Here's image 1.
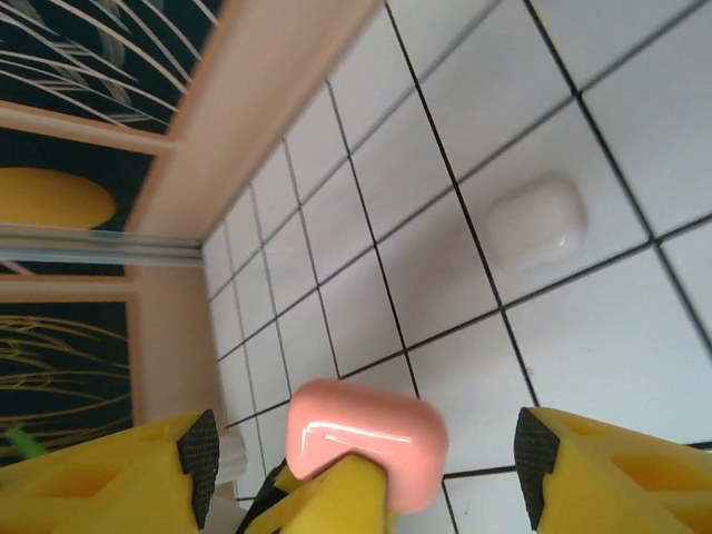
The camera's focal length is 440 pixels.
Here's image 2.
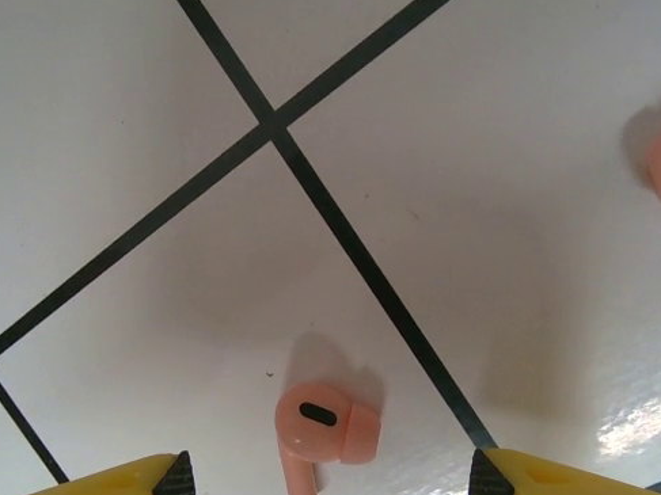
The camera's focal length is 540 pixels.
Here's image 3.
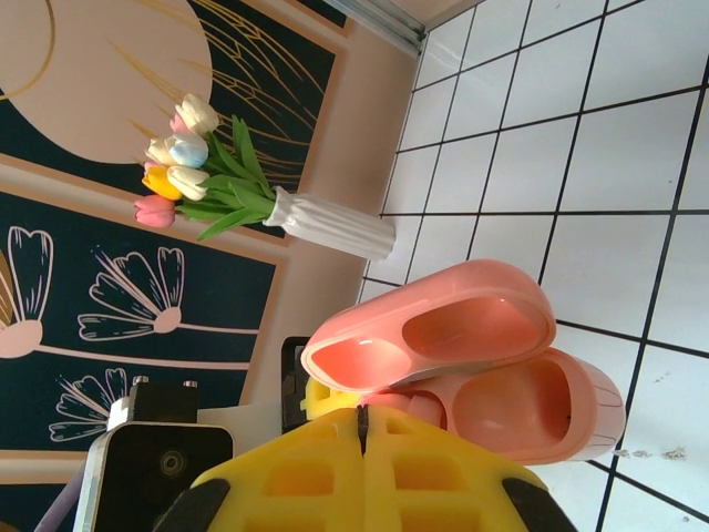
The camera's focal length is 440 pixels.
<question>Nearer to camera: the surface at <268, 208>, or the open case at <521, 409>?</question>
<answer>open case at <521, 409></answer>
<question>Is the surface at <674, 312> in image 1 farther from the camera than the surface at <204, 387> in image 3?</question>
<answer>no</answer>
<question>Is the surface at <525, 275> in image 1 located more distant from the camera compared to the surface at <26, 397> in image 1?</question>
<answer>no</answer>
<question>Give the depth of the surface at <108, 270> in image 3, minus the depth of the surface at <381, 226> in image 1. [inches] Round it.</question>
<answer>7</answer>
